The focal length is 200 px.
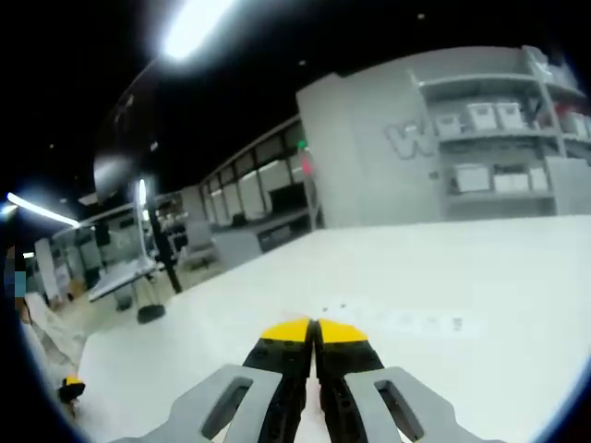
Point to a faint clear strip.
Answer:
[406,321]

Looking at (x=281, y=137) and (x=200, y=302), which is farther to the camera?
(x=281, y=137)

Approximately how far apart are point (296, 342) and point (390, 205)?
249.7 centimetres

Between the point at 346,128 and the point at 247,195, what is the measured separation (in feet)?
9.648

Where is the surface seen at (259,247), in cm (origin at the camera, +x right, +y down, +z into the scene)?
(-53.9, 19.9, 212.9)

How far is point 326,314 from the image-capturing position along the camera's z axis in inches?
12.90

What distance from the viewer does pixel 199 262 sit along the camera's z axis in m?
2.841

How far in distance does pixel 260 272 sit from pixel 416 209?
2.121 m

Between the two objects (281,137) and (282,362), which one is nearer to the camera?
(282,362)

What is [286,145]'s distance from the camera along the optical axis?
358.5 cm

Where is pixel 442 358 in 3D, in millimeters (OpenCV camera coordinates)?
(162, 155, 155)

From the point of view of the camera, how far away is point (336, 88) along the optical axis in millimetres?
2311

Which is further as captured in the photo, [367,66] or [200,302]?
[367,66]

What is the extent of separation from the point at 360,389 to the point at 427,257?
473 mm

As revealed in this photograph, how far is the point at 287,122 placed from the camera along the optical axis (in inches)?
133.72

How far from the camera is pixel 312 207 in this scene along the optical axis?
2.880 meters

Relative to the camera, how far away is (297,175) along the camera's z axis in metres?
3.604

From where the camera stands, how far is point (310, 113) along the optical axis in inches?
105.91
